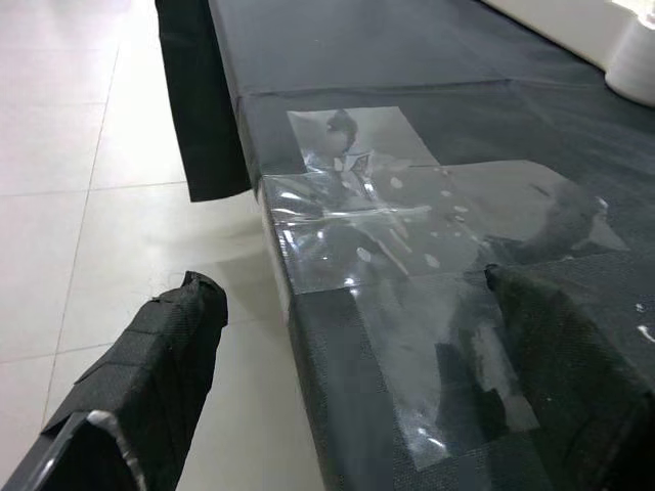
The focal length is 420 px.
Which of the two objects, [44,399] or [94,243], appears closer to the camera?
[44,399]

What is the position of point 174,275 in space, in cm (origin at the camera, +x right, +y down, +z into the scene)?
(-32.7, 5.3, 88.4)

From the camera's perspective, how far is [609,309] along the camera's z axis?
7.1 cm

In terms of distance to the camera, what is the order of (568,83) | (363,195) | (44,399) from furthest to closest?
(44,399)
(568,83)
(363,195)

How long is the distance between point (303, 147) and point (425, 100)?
0.278 feet

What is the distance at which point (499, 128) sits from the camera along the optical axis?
0.215m

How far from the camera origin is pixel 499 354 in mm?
115

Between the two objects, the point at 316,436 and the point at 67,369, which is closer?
the point at 316,436

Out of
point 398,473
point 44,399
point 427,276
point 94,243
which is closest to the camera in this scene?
point 398,473

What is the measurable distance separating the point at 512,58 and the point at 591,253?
18.6 centimetres

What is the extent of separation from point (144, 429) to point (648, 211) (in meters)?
0.201

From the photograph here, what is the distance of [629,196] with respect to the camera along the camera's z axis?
0.179m

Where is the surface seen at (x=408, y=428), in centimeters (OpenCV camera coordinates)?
(2.0, 4.4, 10.2)

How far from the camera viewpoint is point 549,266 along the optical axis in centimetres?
13.9

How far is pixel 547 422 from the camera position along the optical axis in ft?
0.258

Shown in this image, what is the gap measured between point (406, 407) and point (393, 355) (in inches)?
0.60

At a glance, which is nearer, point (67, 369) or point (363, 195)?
point (363, 195)

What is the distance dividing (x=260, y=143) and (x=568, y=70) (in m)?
0.225

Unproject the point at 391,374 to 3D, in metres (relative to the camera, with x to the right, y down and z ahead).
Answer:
(0.017, 0.034, 0.113)

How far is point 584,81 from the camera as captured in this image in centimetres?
26.6

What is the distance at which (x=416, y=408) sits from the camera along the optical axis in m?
0.106

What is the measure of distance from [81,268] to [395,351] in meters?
0.938

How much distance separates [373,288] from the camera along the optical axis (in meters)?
0.134
